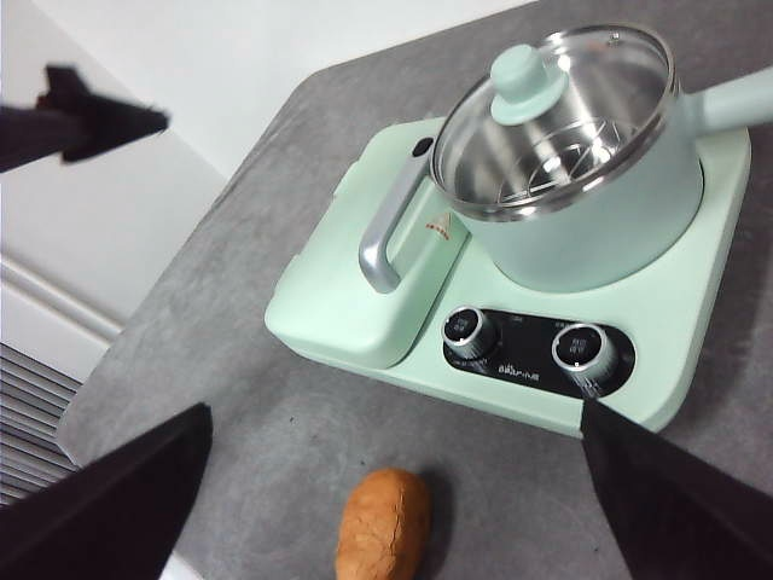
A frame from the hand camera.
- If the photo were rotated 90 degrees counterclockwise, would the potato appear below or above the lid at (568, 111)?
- Below.
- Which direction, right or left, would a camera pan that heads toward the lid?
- Right.
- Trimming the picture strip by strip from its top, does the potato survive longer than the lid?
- Yes.
